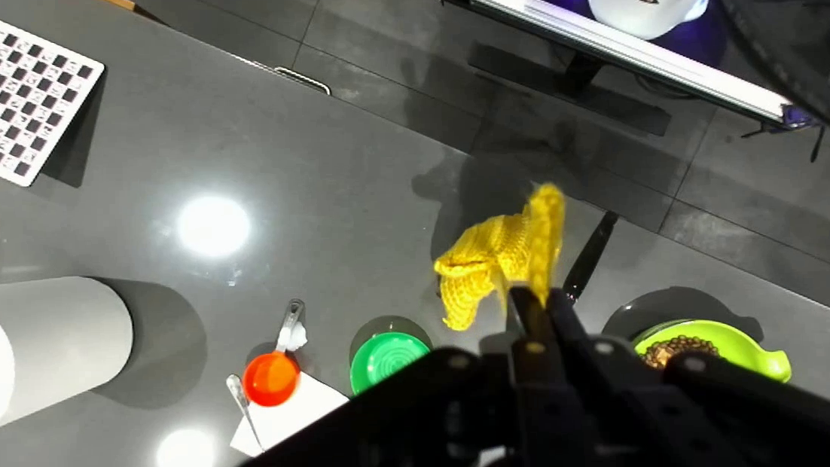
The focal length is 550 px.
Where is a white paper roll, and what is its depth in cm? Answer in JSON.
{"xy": [57, 352], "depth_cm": 65.8}
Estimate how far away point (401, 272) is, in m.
0.773
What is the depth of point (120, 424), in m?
0.828
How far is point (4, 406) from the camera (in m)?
0.598
